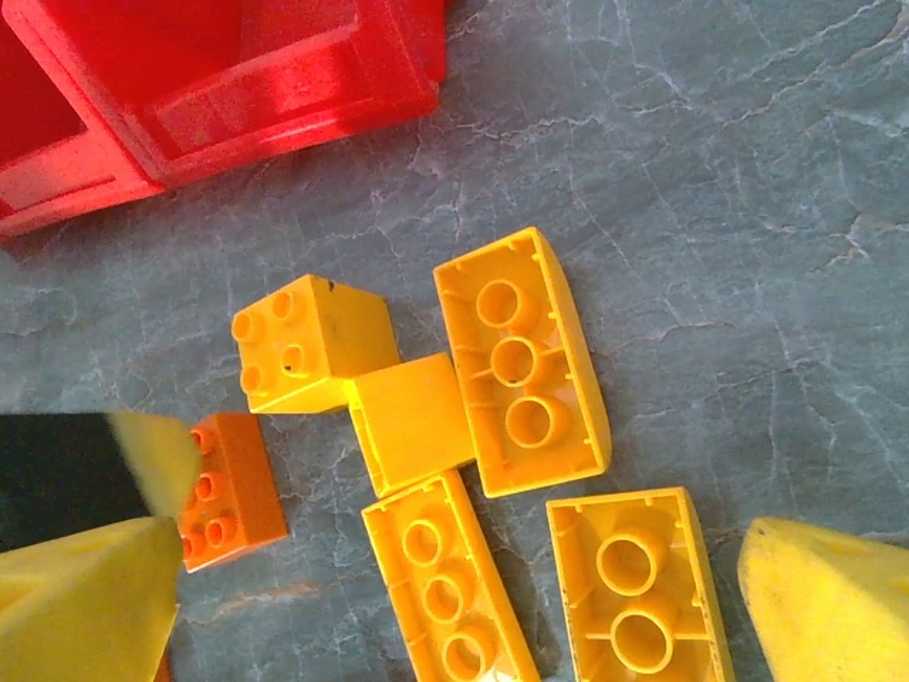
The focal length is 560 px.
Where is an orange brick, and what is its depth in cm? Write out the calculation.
Pixel: (232, 517)
Endpoints: (202, 422), (238, 556)
Apparent span = √((238 - 202)² + (556 - 422)²) = 139 px
Actual span ≈ 4.8 cm
Depth = focal length · actual span / apparent span = 560 · 4.8 / 139 = 19.3 cm
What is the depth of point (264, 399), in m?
0.159
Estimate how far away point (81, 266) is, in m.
0.282
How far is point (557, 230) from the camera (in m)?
0.165
